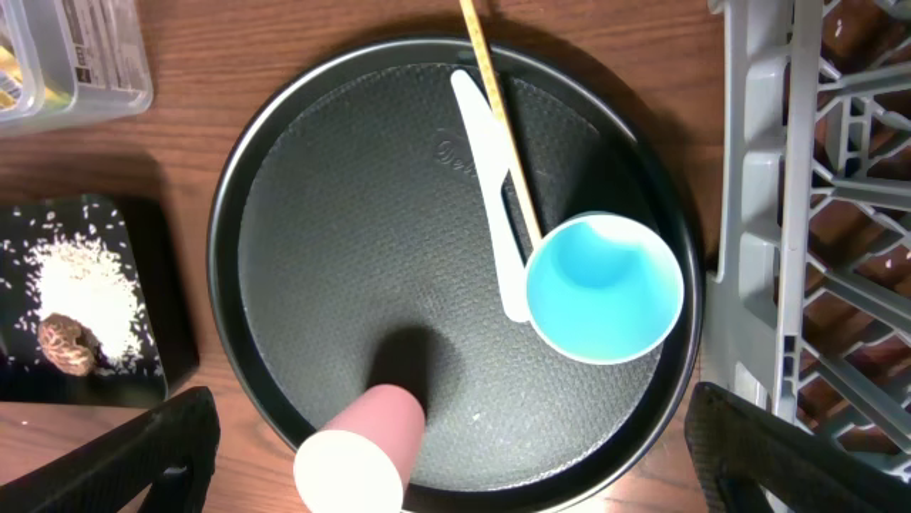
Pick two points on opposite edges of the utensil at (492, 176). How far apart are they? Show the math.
True size ≈ 16.7 cm
Opposite edges: (470, 77), (526, 320)
Size in pixels = sqrt((526 - 470)^2 + (320 - 77)^2) = 249 px
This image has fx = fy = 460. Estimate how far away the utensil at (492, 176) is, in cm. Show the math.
Distance = focal length * true size / size in pixels = 460 * 16.7 / 249 = 30.9 cm
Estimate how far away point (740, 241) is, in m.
0.23
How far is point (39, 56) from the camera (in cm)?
27.6
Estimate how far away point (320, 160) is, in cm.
34.1
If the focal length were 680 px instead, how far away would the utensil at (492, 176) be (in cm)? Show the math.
Distance = focal length * true size / size in pixels = 680 * 16.7 / 249 = 45.6 cm
